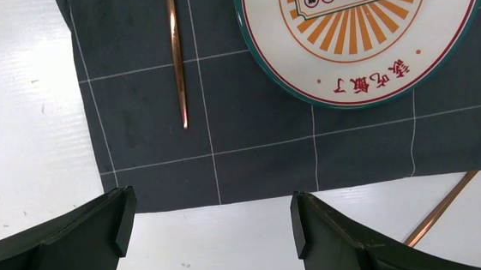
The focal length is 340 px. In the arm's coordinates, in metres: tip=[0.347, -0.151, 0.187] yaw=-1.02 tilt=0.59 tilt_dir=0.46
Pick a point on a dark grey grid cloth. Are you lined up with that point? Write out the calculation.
Dark grey grid cloth: at (255, 143)
Going straight down, the gripper lands at: (208, 124)
Offset right in the picture ≈ 0.045 m
Offset up in the picture ≈ -0.018 m
Picture right, in the arm's axes = (cos(yaw), sin(yaw)) = (cos(-1.02), sin(-1.02)) = (0.523, -0.852)
Picture up, in the arm's axes = (-sin(yaw), cos(yaw)) = (0.852, 0.523)
Move = offset right · picture right + offset up · picture up = 0.045 · (0.523, -0.852) + (-0.018) · (0.852, 0.523) = (0.008, -0.048) m
Goal = tip + move = (0.347, -0.151) + (0.008, -0.048) = (0.355, -0.199) m
Length of the move = √(0.008² + (-0.048)²) = 0.049 m
Lined up (within 0.02 m)? 0.049 ≥ 0.02, so no
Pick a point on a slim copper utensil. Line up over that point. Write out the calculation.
Slim copper utensil: at (176, 41)
Going straight down, the gripper lands at: (208, 124)
Offset right in the picture ≈ -0.027 m
Offset up in the picture ≈ 0.073 m
Picture right, in the arm's axes = (cos(yaw), sin(yaw)) = (cos(-1.02), sin(-1.02)) = (0.523, -0.852)
Picture up, in the arm's axes = (-sin(yaw), cos(yaw)) = (0.852, 0.523)
Move = offset right · picture right + offset up · picture up = -0.027 · (0.523, -0.852) + 0.073 · (0.852, 0.523) = (0.048, 0.061) m
Goal = tip + move = (0.347, -0.151) + (0.048, 0.061) = (0.395, -0.090) m
Length of the move = √(0.048² + 0.061²) = 0.078 m
Lined up before the move (within 0.02 m)? 0.078 ≥ 0.02, so no
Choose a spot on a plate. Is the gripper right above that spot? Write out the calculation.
Plate: at (347, 28)
Going straight down, the gripper lands at: (208, 124)
Offset right in the picture ≈ 0.119 m
Offset up in the picture ≈ 0.085 m
Picture right, in the arm's axes = (cos(yaw), sin(yaw)) = (cos(-1.02), sin(-1.02)) = (0.523, -0.852)
Picture up, in the arm's axes = (-sin(yaw), cos(yaw)) = (0.852, 0.523)
Move = offset right · picture right + offset up · picture up = 0.119 · (0.523, -0.852) + 0.085 · (0.852, 0.523) = (0.135, -0.057) m
Goal = tip + move = (0.347, -0.151) + (0.135, -0.057) = (0.482, -0.208) m
Length of the move = √(0.135² + (-0.057)²) = 0.147 m
Lined up (within 0.02 m)? 0.147 ≥ 0.02, so no
